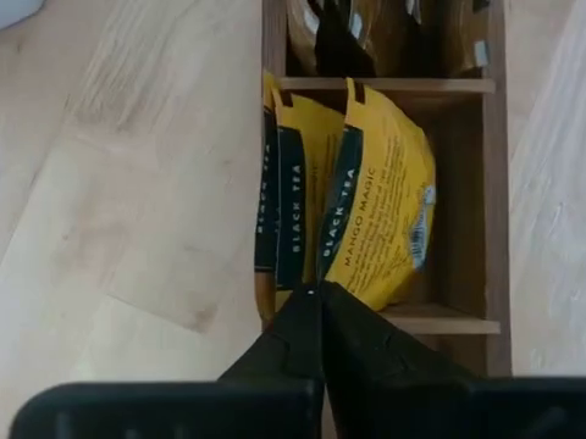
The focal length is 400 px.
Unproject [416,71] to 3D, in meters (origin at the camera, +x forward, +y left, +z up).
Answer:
(0.152, -0.047, 0.056)

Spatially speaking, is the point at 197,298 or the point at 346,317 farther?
the point at 197,298

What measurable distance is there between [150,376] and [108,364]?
19 mm

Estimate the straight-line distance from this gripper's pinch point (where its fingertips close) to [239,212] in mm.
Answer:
70

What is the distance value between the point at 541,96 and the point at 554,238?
63 mm

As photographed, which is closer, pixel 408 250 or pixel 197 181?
pixel 408 250

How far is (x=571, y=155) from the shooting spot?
180 mm

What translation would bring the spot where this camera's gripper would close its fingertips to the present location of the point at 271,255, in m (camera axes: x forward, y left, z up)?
(0.002, 0.012, 0.010)

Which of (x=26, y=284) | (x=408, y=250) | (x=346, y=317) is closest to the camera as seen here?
(x=346, y=317)

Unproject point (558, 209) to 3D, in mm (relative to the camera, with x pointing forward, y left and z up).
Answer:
(178, -117, 5)

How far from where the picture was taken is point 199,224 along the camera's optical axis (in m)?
0.168

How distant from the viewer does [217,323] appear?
166 millimetres

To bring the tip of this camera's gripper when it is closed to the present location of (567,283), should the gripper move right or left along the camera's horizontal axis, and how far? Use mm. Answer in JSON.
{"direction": "right", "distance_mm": 114}

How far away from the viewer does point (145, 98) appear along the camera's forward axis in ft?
0.557

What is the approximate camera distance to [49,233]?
16.4cm

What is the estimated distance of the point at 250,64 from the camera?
173 mm

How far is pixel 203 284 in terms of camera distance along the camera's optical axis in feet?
0.547

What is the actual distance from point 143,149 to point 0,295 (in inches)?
3.42

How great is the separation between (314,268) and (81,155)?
0.119m

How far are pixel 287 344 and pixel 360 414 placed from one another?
0.017m

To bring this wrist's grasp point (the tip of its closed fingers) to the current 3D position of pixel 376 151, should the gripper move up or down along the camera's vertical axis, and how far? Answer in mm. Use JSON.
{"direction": "up", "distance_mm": 40}

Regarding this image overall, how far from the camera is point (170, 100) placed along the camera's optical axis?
170mm

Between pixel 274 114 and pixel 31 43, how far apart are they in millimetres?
128

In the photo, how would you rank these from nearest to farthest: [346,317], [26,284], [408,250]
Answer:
[346,317] < [408,250] < [26,284]

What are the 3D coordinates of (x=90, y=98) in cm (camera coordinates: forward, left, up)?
(16.8, 8.8, 5.3)

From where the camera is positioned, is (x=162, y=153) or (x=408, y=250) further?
(x=162, y=153)

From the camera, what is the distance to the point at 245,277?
0.551 feet
